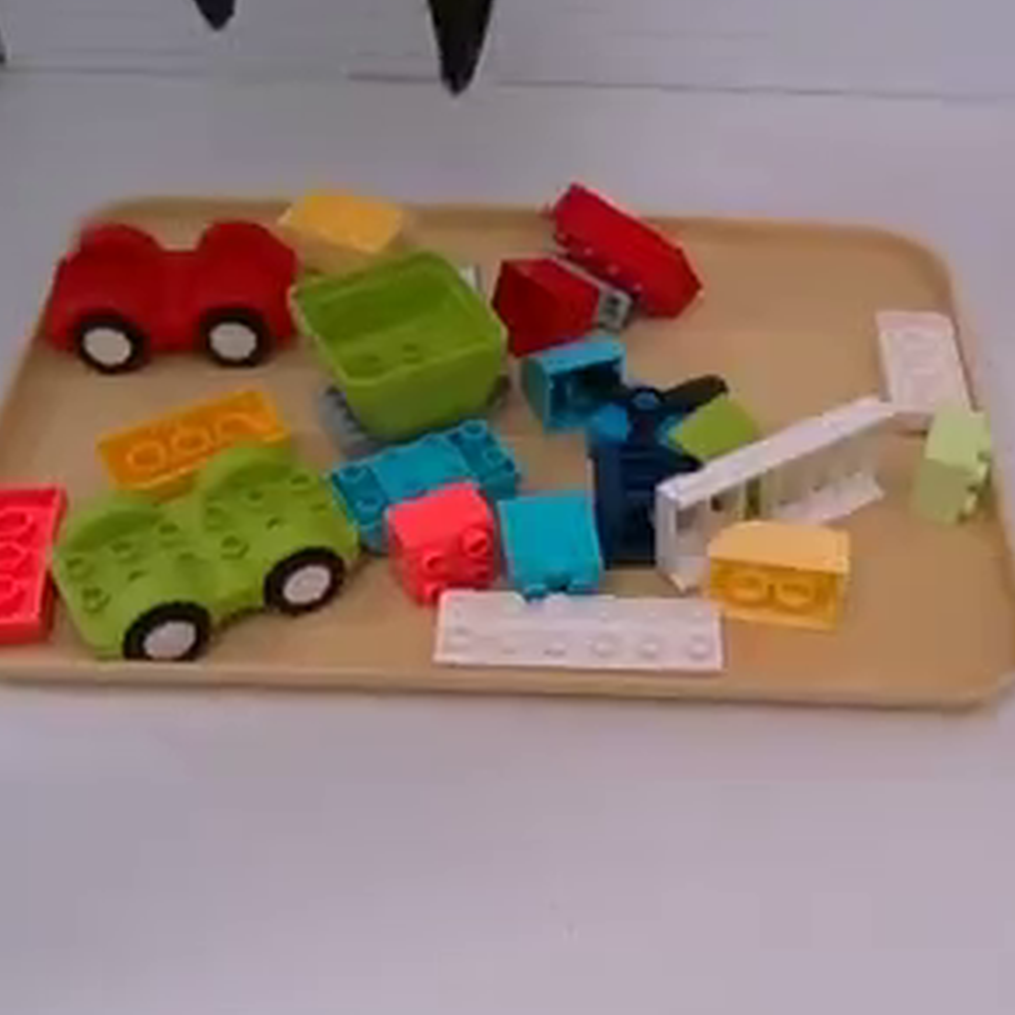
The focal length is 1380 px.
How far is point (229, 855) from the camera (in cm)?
41.7
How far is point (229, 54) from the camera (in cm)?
68.9
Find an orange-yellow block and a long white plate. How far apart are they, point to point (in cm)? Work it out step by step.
Orange-yellow block: at (782, 572), depth ≈ 47.1 cm
Long white plate: at (575, 635), depth ≈ 46.3 cm
Offset in the image plane ≈ 7.3 cm
Depth offset = 47.1 − 46.3 = 0.8 cm
Straight-line distance = √(offset in the image plane² + depth offset²) = √(7.3² + 0.8²) = 7.3 cm
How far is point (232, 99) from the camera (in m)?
0.681
